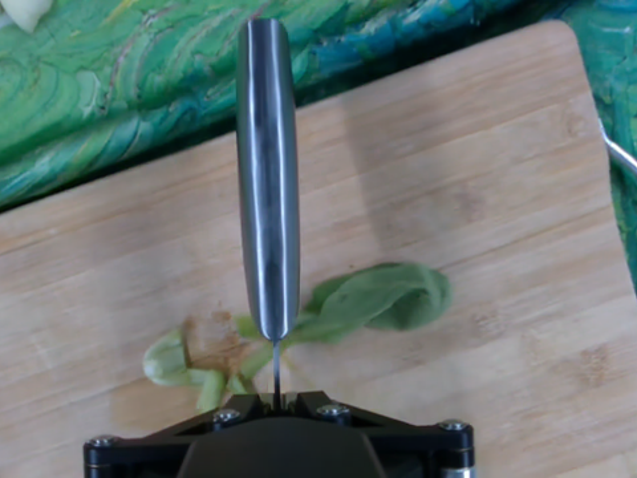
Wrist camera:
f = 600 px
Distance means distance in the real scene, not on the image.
The distance from point column 65, row 450 to point column 443, row 33 is 273 mm.
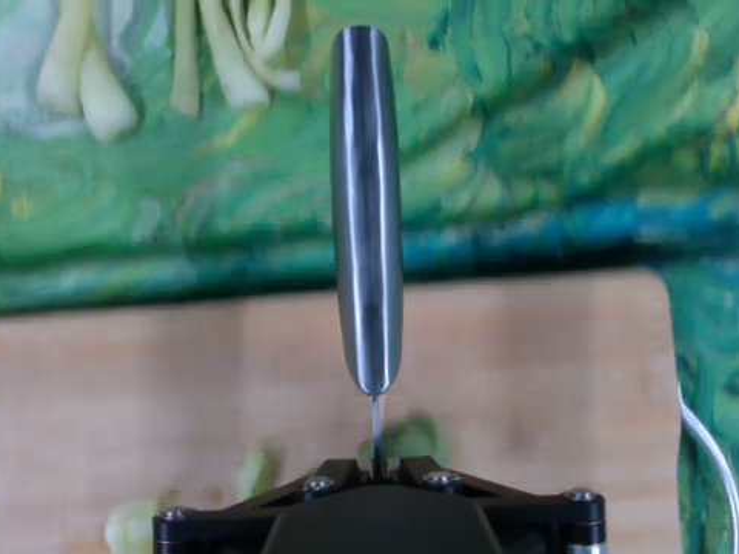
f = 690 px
The distance from point column 233, row 257 to point column 431, row 402 is 104 mm.
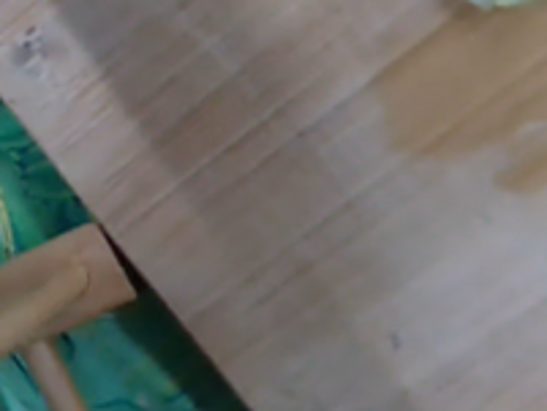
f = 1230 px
The distance from point column 268, row 175 to point column 379, row 322 is 41 mm.
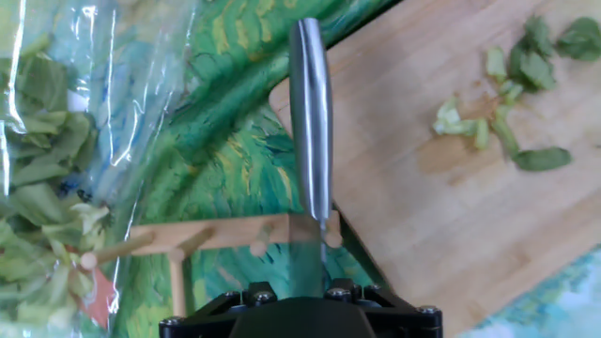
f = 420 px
The distance from point column 241, row 270 to point column 148, row 238 is 75 mm.
